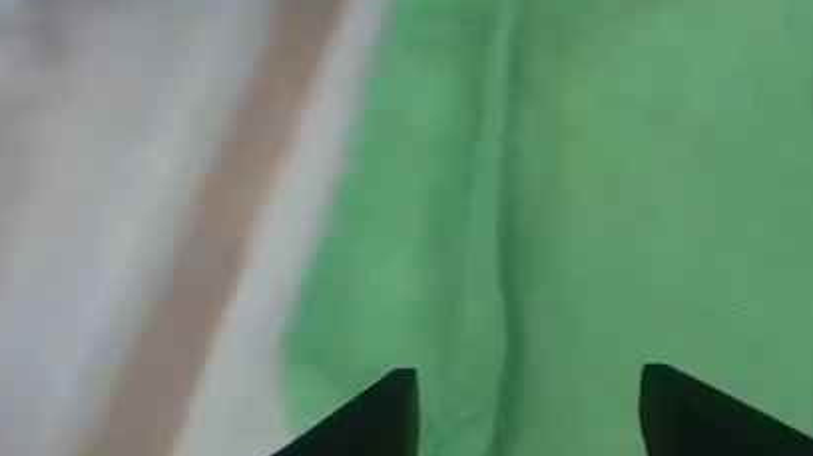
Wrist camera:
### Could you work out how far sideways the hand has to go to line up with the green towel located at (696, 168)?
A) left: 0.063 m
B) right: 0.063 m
B) right: 0.063 m

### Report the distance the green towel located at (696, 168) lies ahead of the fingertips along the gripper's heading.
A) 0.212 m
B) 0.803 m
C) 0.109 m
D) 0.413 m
C) 0.109 m

